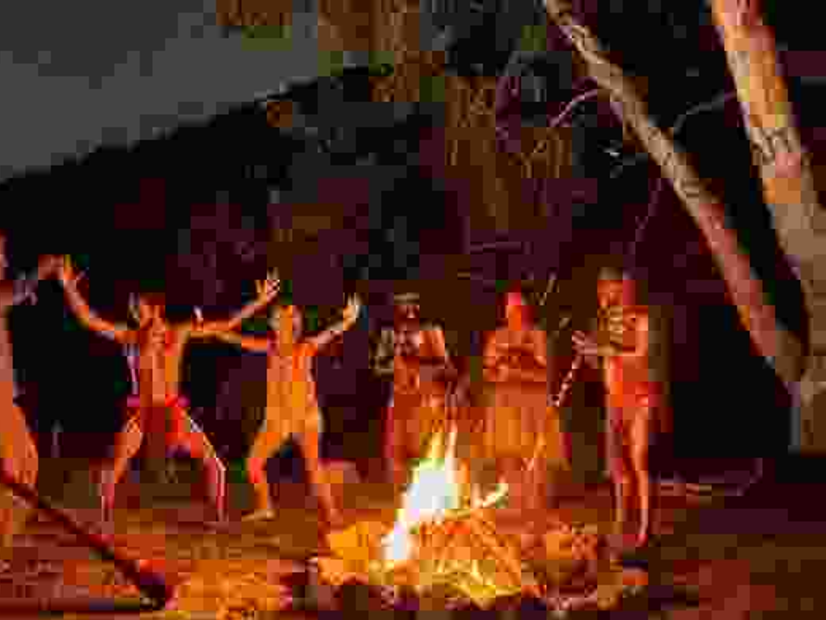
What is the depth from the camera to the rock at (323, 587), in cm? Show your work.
Opposite edges: (317, 558), (317, 609)
Physical span across the line of sight: about 30.9 cm
Span in the image = 609 - 558 = 51 px
Focal length: about 1220 px
Distance from the camera = focal length * physical span / span in the image = 1220 * 30.9 / 51 = 739.2 cm
